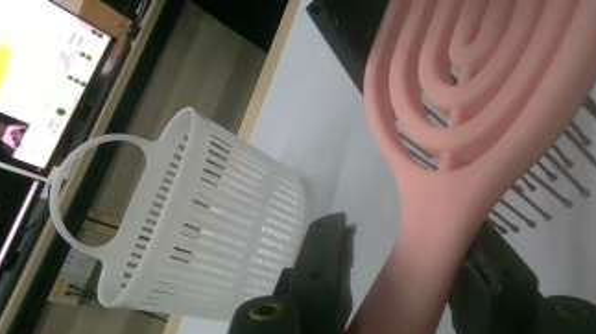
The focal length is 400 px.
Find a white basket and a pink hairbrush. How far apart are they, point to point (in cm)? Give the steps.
White basket: at (202, 248), depth ≈ 23.5 cm
Pink hairbrush: at (523, 50), depth ≈ 7.8 cm
Offset in the image plane ≈ 13.4 cm
Depth offset = 23.5 − 7.8 = 15.7 cm
Total distance = √(offset in the image plane² + depth offset²) = √(13.4² + 15.7²) = 20.6 cm
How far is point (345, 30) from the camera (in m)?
0.111
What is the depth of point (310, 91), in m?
0.361
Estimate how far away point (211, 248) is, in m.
0.239
